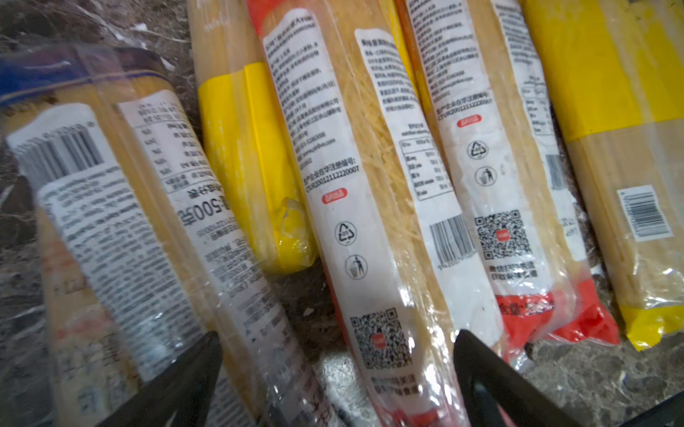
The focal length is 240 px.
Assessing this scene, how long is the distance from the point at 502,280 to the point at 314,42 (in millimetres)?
154

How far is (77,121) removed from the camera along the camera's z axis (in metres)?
0.11

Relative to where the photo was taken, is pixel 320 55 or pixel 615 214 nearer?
pixel 320 55

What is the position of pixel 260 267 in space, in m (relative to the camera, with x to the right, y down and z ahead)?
(-0.043, 0.032, 0.137)

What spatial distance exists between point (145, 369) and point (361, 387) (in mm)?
120

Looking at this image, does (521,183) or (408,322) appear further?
(521,183)

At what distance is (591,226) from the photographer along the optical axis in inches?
8.01

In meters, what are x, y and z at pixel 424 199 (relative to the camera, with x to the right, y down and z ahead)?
(0.043, -0.004, 0.117)

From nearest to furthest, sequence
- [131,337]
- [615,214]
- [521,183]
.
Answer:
[131,337], [521,183], [615,214]

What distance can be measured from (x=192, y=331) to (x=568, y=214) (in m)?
0.20

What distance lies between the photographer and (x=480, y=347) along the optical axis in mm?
82

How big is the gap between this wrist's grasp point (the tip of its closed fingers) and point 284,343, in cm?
4.0

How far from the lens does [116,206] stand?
0.343ft

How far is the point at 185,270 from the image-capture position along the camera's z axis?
109mm

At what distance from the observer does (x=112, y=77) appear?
0.12 m

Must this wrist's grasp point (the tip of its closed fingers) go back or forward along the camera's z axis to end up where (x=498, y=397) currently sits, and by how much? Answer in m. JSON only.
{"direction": "back", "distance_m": 0.025}

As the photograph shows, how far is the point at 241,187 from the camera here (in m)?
0.14

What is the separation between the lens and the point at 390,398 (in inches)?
4.13

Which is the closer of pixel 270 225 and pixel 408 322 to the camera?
pixel 408 322

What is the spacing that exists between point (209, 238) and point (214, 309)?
0.03 m

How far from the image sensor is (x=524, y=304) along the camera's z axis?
125 mm

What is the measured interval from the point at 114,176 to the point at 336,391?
0.16 m

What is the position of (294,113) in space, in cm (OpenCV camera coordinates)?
(-2.1, -4.6, 12.5)

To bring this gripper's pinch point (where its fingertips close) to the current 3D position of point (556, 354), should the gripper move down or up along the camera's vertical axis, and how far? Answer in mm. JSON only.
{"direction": "down", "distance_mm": 53}

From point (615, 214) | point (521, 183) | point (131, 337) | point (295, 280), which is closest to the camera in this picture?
point (131, 337)

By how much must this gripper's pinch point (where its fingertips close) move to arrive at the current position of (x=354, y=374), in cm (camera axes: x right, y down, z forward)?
(1.2, 5.1, 6.1)

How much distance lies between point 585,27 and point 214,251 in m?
0.34
